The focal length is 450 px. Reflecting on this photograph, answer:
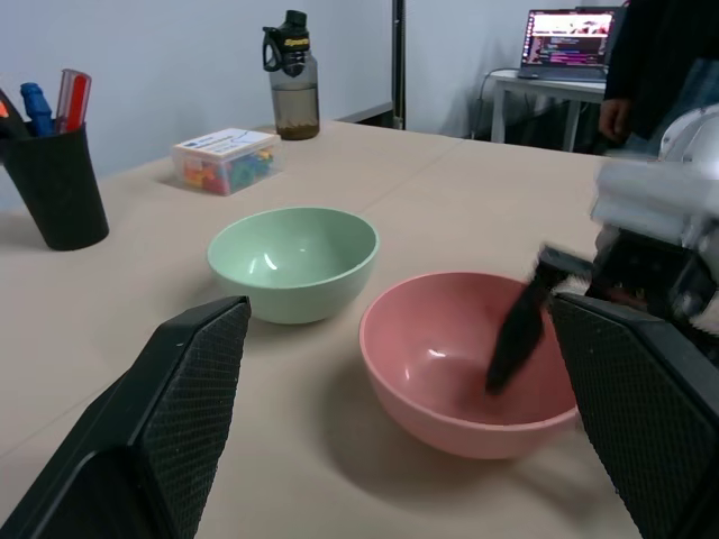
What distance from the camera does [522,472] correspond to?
0.754 feet

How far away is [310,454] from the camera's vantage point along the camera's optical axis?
9.68 inches

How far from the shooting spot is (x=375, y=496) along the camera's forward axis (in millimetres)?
223

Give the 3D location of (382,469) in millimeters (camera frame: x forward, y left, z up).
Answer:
(235, -11, -104)

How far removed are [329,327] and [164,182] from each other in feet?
1.458

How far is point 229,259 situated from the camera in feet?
1.180

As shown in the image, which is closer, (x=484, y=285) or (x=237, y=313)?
(x=237, y=313)

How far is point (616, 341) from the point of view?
0.254 ft

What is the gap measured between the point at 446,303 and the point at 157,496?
0.254 meters

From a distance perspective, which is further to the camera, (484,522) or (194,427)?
(484,522)

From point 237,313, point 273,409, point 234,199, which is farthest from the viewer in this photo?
point 234,199

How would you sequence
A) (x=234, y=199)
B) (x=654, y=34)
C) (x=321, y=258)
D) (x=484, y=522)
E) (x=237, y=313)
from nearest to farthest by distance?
(x=237, y=313) < (x=484, y=522) < (x=321, y=258) < (x=234, y=199) < (x=654, y=34)

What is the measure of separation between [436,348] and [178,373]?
0.251 metres

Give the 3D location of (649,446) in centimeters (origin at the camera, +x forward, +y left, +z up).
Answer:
(6.8, -4.5, -2.7)

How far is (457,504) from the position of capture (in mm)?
217

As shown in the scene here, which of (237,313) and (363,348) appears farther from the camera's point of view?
(363,348)

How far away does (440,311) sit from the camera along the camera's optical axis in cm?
30.1

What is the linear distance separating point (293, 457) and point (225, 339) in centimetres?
18.2

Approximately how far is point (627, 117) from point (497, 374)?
37.02 inches

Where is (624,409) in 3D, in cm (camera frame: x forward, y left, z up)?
(7.5, -4.4, -2.3)

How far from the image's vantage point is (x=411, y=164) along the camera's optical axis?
2.179ft

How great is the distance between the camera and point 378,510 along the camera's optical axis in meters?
0.217

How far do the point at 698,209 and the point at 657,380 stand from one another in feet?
0.437
